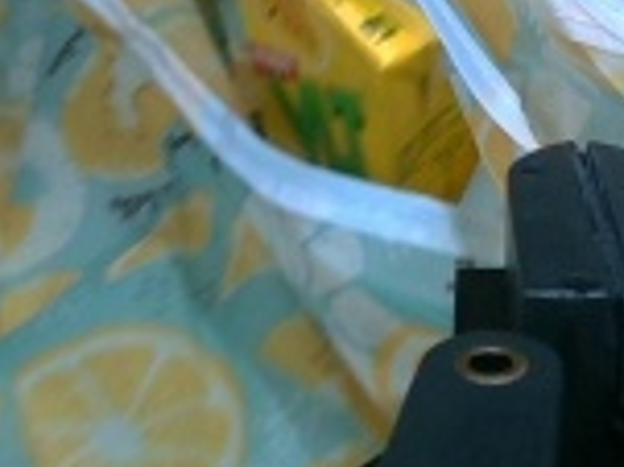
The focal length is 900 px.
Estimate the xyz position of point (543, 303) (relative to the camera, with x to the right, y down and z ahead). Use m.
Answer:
(0.020, 0.006, 0.078)

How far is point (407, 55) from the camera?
182 mm

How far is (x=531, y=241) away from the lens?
8.7 cm

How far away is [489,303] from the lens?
0.296 ft

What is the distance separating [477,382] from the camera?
69mm

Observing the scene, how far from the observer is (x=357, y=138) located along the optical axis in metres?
0.199

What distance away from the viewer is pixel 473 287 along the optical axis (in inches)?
3.62

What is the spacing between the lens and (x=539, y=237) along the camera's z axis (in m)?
0.087

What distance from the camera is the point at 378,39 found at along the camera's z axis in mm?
185

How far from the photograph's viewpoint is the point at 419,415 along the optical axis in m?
0.066
